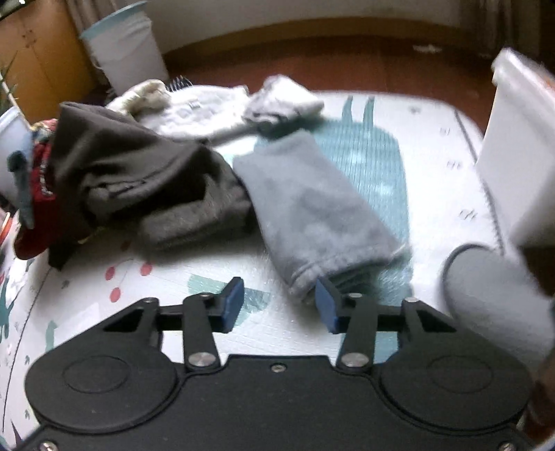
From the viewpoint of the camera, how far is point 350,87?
0.538 m

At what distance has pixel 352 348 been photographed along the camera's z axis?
6.4 centimetres

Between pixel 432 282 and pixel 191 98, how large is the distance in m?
0.529

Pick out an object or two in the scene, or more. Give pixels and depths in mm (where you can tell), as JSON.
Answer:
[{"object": "white bin", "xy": [128, 56], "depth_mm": 804}, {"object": "patterned play mat", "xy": [173, 277], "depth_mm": 303}, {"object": "folded grey fleece garment", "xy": [312, 208], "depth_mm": 263}, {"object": "crumpled dark brown garment", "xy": [138, 173], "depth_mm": 342}, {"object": "grey slipper", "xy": [493, 298], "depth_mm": 169}, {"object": "white box", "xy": [513, 156]}]

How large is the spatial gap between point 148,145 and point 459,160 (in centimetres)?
50.2

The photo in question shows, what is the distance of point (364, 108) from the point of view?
45.5 cm

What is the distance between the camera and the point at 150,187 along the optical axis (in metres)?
0.316

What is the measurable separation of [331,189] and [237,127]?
0.275 metres

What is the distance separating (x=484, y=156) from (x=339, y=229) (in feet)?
0.883

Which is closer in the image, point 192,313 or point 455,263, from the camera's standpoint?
point 192,313

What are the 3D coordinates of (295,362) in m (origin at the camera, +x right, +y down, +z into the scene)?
(0.004, 0.036, 0.060)

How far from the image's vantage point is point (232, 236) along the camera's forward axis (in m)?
0.323

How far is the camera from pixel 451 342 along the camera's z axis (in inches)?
2.28

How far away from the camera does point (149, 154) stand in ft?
1.188

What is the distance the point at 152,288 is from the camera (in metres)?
0.299

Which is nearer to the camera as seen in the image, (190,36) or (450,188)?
(450,188)

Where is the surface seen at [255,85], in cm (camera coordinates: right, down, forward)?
(-6.5, -39.5, 65.8)

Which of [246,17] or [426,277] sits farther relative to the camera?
[246,17]
